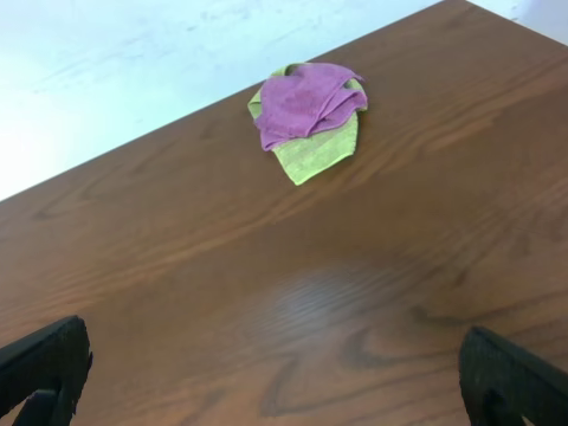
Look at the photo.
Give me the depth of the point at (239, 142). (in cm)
About 64.2cm.
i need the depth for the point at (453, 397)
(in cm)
Its depth is about 33.2cm.
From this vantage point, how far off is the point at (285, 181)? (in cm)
55.4cm from the camera.
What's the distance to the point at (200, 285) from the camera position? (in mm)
Close to 479mm.
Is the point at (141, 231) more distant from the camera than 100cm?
No.
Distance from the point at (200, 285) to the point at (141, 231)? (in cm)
Just about 15.8cm.
